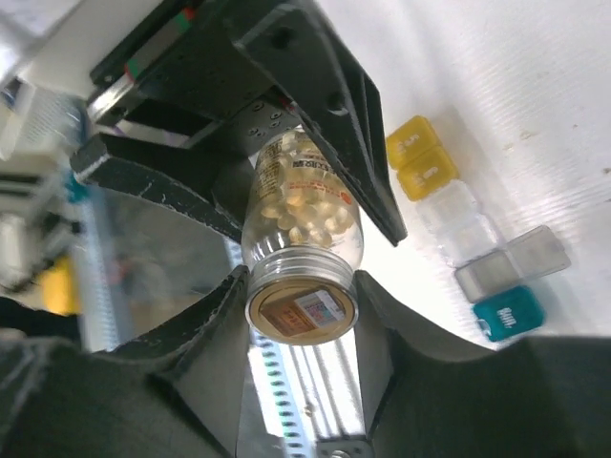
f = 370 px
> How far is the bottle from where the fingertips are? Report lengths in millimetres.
23
